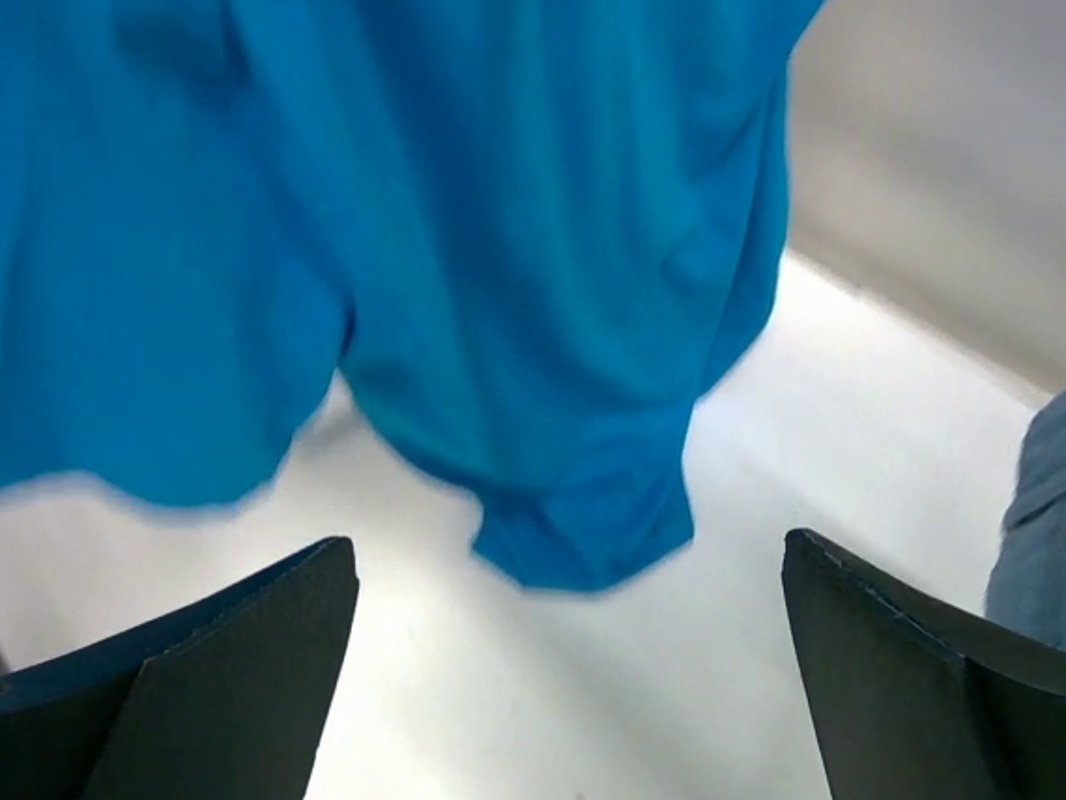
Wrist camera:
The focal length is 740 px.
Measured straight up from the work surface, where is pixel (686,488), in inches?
approximately 0.0 inches
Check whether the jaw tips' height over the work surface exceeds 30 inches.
nope
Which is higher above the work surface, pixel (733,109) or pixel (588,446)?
pixel (733,109)
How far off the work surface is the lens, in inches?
approximately 18.8 inches
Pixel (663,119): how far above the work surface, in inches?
approximately 10.4 inches
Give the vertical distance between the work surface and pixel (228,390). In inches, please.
approximately 9.3 inches
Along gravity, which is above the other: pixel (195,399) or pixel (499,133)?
pixel (499,133)
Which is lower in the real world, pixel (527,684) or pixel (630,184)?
pixel (527,684)
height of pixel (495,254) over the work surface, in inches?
approximately 8.9 inches
